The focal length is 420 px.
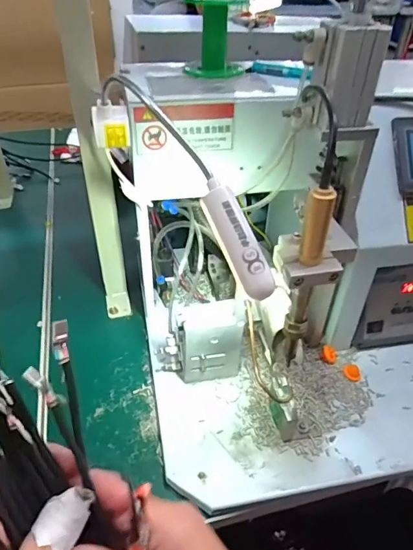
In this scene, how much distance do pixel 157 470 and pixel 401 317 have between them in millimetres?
321

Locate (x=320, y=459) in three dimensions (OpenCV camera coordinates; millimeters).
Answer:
(107, 174, 401)

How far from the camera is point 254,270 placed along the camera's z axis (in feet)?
0.927

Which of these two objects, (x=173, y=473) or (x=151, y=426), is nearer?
(x=173, y=473)

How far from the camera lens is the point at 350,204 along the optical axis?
1.275 feet

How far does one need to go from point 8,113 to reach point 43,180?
841 millimetres

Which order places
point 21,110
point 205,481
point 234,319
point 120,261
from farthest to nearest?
point 21,110 → point 120,261 → point 234,319 → point 205,481

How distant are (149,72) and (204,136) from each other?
0.118m

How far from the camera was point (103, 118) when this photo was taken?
1.257ft

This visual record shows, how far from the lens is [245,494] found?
0.377 meters

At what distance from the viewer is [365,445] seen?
1.348 feet

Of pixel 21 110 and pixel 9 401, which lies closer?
pixel 9 401

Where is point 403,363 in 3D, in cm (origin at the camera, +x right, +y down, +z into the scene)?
(23.0, 10.3, 49.4)

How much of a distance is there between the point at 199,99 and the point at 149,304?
9.76 inches

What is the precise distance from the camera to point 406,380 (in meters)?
0.475

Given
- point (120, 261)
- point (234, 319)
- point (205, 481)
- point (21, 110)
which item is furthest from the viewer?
point (21, 110)

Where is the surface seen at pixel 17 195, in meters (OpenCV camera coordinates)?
(-0.364, -0.154, 0.816)

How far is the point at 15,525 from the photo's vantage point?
20.2 centimetres

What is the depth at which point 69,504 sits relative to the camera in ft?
0.668

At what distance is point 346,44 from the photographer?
0.975 feet

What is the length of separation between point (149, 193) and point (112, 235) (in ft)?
0.391

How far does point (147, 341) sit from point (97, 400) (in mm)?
95
